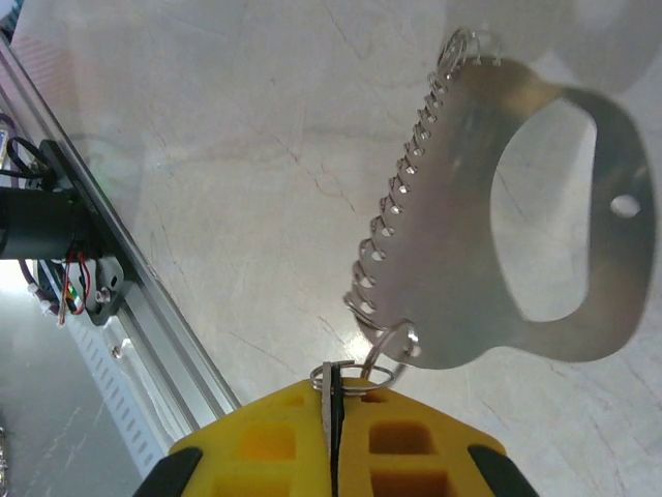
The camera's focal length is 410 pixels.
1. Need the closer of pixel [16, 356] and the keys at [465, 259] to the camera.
the keys at [465, 259]
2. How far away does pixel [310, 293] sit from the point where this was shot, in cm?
24.3 cm
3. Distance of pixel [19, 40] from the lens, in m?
0.456 m
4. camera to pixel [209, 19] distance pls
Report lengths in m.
0.288 m
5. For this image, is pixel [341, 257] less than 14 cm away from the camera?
no
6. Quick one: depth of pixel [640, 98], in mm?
158 mm
